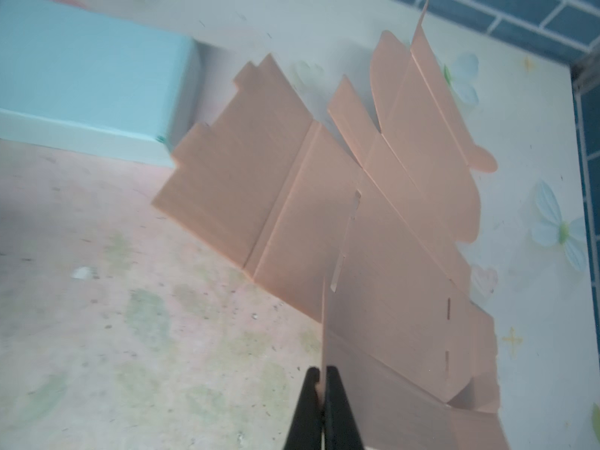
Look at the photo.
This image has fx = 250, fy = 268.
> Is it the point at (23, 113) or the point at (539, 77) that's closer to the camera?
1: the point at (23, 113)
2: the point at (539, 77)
1
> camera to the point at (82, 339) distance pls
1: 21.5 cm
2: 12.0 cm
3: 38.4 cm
1
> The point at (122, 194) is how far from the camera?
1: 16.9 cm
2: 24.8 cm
2
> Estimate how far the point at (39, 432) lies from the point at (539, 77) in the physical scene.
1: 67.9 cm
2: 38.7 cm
1
